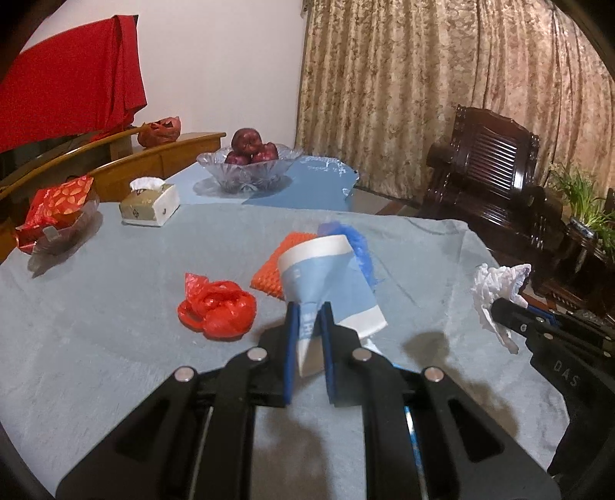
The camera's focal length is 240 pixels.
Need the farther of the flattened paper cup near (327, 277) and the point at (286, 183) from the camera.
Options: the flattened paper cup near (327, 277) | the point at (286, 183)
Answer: the point at (286, 183)
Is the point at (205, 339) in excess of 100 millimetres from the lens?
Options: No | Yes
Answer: Yes
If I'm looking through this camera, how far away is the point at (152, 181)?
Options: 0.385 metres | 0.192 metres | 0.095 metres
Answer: 0.385 metres
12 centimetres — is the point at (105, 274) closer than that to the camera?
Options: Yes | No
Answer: No
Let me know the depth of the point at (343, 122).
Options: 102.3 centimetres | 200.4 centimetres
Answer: 200.4 centimetres
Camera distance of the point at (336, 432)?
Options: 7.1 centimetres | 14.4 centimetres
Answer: 14.4 centimetres
